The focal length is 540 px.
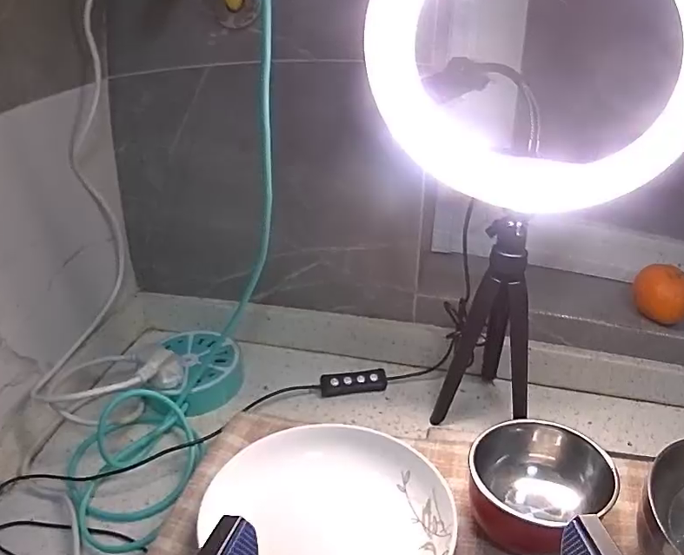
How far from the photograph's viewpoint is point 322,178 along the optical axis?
0.54 m

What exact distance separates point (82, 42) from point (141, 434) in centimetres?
41.8

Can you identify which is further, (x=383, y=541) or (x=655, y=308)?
(x=655, y=308)

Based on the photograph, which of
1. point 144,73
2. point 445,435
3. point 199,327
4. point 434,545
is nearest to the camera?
point 434,545

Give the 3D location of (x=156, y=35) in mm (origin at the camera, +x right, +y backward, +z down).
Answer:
(-202, -509, -265)

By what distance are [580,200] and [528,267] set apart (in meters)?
0.25

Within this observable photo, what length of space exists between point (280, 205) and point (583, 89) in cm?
36.1

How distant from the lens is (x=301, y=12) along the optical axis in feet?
1.55

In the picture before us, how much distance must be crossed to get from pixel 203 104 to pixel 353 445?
37.4 cm

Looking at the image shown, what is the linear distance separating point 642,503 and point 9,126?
606mm

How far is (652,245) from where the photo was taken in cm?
58.1

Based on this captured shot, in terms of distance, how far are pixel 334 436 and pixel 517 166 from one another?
0.831 ft

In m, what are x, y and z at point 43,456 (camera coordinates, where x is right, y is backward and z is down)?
(-0.311, -0.464, 0.164)

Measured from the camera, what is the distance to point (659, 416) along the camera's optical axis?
0.50 m

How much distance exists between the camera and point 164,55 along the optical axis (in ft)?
1.70

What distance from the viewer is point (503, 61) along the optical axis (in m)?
0.55

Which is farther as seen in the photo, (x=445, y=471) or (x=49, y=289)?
(x=49, y=289)

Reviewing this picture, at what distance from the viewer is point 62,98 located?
48.1cm

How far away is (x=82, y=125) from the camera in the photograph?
0.52m

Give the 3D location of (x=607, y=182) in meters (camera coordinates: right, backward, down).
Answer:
(0.201, -0.376, -0.081)

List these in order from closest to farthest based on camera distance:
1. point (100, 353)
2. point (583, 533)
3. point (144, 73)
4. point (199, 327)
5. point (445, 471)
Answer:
1. point (583, 533)
2. point (445, 471)
3. point (144, 73)
4. point (100, 353)
5. point (199, 327)

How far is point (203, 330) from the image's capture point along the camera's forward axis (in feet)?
2.11

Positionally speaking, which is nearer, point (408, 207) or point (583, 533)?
point (583, 533)
